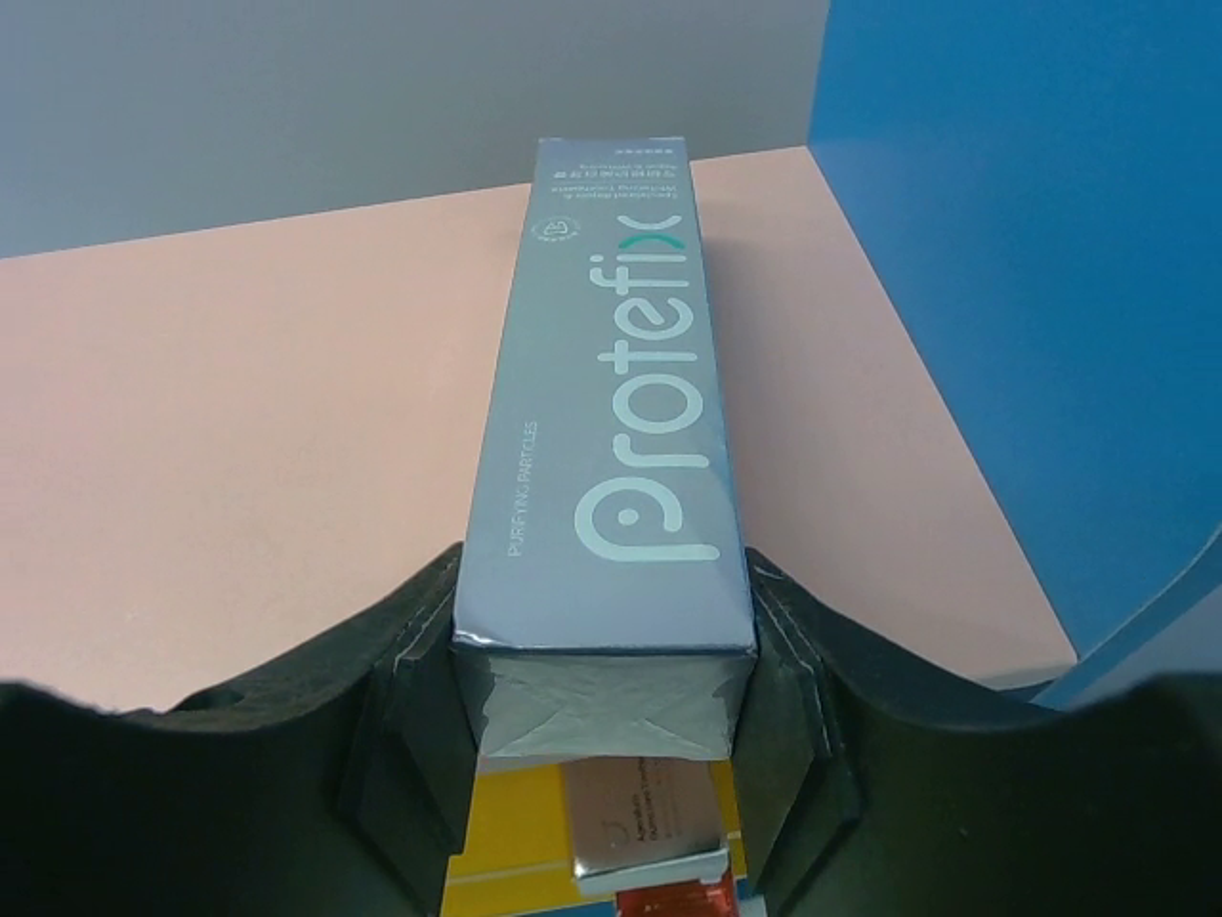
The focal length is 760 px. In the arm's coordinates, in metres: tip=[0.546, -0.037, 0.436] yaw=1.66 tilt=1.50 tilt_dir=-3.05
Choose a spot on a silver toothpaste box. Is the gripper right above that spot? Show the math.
Silver toothpaste box: pixel (611, 383)
Where the gripper would land: (592, 550)
Offset right in the picture ≈ 0.005 m
Offset up in the picture ≈ 0.026 m
Picture right, in the arm's axes = (cos(yaw), sin(yaw)) = (cos(1.66), sin(1.66)) = (-0.089, 0.996)
Picture up, in the arm's axes = (-sin(yaw), cos(yaw)) = (-0.996, -0.089)
Move = offset right · picture right + offset up · picture up = 0.005 · (-0.089, 0.996) + 0.026 · (-0.996, -0.089) = (-0.026, 0.003) m
New position = tip + move = (0.546, -0.037) + (-0.026, 0.003) = (0.520, -0.034) m
Length of the move = √((-0.026)² + 0.003²) = 0.026 m
Lined up (within 0.02 m)? 0.026 ≥ 0.02, so no
